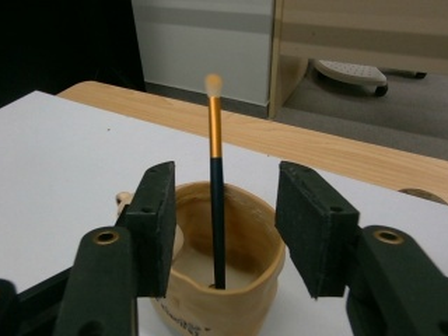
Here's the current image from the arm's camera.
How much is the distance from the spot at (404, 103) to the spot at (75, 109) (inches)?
66.3 in

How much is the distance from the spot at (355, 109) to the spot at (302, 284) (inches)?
61.2 in

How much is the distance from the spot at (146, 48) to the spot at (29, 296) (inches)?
67.2 in

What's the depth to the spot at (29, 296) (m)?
0.057 m

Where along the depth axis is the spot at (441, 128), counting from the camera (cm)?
145.3 cm

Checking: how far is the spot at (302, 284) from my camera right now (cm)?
21.6 cm

